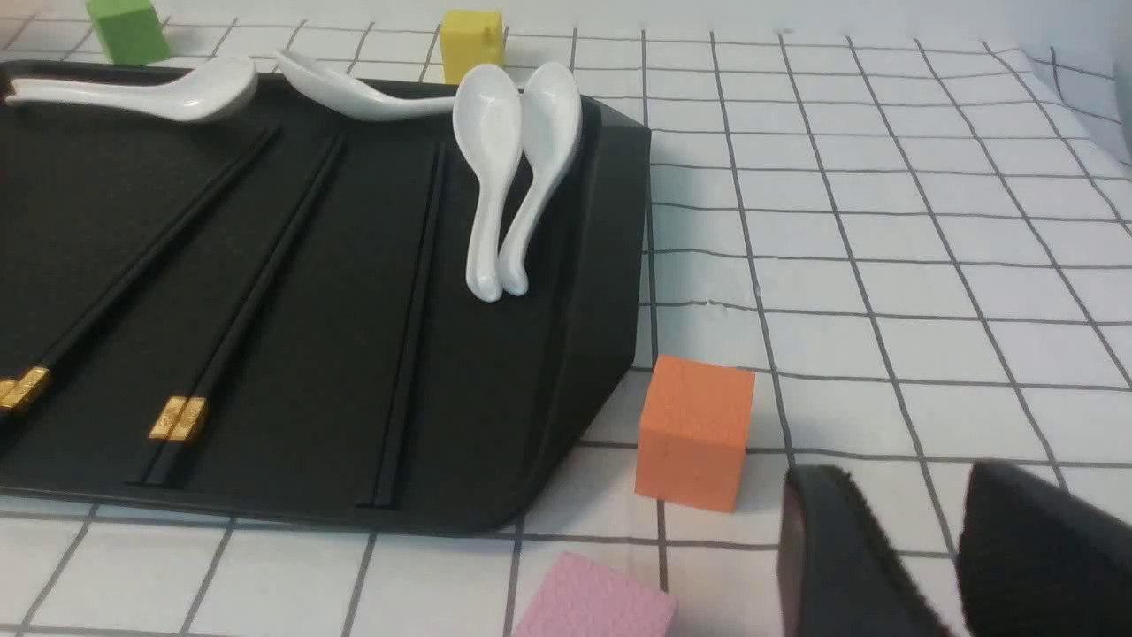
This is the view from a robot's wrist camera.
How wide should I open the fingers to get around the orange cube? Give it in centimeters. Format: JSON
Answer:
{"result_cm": 3.7}
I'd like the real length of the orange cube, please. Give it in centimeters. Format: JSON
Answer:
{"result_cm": 5.3}
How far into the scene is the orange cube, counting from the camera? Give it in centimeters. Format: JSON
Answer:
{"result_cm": 27.3}
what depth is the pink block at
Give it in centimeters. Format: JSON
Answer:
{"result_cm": 23.5}
